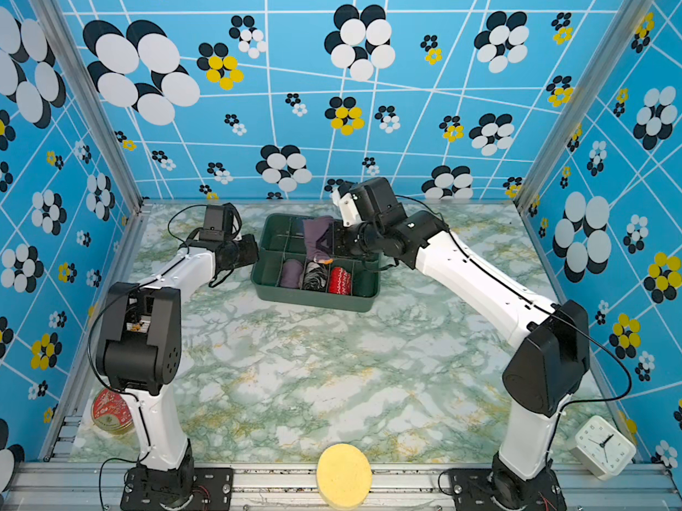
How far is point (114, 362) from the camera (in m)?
0.515
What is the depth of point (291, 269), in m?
0.998
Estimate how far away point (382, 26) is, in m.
0.876
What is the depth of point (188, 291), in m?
0.626
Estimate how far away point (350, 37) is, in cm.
89.6
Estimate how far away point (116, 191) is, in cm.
116.6
